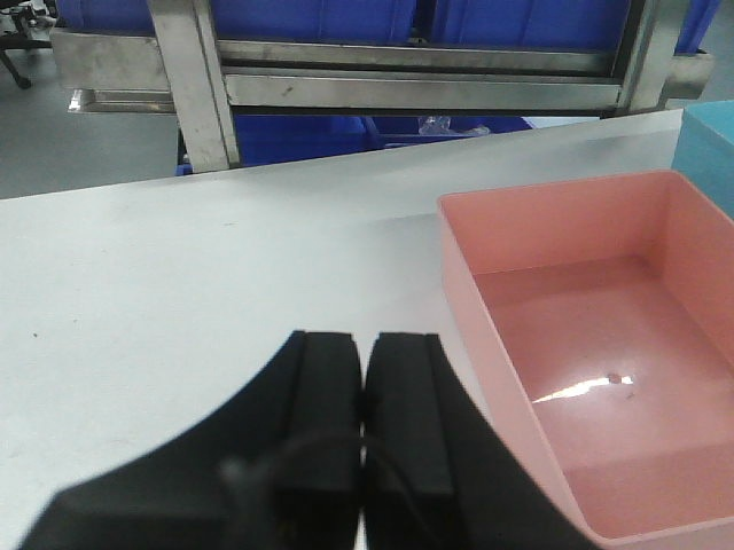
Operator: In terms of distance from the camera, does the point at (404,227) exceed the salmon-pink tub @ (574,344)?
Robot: Yep.
